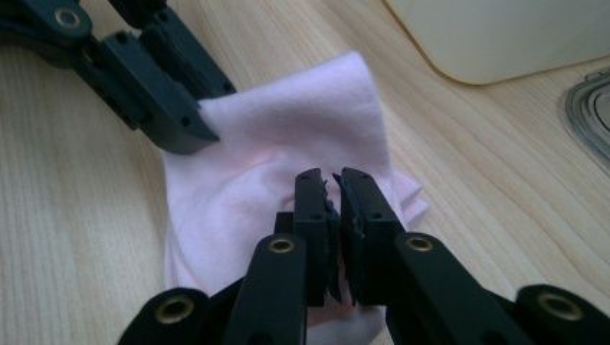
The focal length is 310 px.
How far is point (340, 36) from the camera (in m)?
0.181
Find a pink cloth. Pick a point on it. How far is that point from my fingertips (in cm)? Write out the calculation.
Where the fingertips would meet: pixel (329, 190), depth ≈ 11.2 cm
Pink cloth: pixel (297, 125), depth ≈ 8.6 cm
Ahead = object depth - fingertip depth = 8.6 - 11.2 = -2.6 cm
Right of the fingertips ≈ -1.1 cm
Down from the fingertips ≈ -1.9 cm
Total distance = √(ahead² + right² + down²) = √((-2.6)² + (-1.1)² + (-1.9)²) = 3.4 cm
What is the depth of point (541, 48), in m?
0.155
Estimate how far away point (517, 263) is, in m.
0.126
